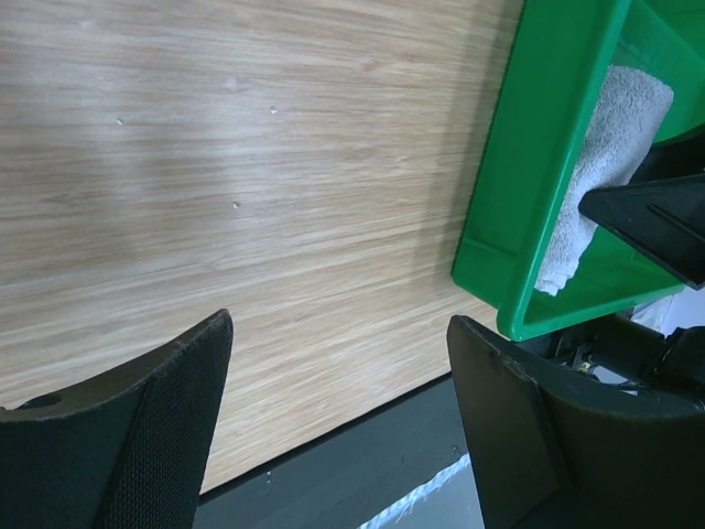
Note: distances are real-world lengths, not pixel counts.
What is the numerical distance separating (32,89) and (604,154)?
0.894 feet

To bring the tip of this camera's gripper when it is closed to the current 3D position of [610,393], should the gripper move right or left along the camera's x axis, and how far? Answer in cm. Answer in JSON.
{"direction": "right", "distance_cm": 4.9}

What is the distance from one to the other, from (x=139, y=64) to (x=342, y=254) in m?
0.125

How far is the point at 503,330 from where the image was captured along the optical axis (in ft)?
0.836

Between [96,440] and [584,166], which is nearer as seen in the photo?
[96,440]

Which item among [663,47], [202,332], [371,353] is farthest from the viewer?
[663,47]

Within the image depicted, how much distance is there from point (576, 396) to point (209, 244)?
0.151m

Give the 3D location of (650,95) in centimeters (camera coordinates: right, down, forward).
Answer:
(17.4, -10.0, 25.0)

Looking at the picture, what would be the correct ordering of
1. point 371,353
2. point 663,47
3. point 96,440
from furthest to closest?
point 663,47
point 371,353
point 96,440

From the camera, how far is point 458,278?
291mm

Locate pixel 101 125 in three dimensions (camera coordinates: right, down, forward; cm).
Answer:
(-8.4, -4.8, 14.4)

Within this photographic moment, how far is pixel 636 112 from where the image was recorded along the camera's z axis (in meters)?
0.251

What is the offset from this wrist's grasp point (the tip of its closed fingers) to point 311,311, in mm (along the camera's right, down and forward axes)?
(-19, 5, 82)

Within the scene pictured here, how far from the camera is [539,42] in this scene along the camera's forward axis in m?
0.239

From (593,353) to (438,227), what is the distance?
0.336 m

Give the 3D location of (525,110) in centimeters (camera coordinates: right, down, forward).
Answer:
(9.9, -8.9, 24.6)

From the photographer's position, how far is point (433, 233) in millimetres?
272

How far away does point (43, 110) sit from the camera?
13.3 centimetres

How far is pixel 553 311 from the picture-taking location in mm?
296

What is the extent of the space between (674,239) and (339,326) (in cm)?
20.0

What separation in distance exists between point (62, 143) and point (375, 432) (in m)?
0.256

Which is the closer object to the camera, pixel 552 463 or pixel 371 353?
pixel 552 463

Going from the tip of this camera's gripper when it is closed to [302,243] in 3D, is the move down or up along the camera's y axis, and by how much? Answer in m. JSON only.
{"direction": "up", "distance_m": 0.030}

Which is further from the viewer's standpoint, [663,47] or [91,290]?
[663,47]

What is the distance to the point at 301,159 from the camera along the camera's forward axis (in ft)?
0.641

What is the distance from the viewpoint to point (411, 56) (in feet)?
0.699

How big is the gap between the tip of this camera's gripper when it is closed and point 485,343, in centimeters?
5.4
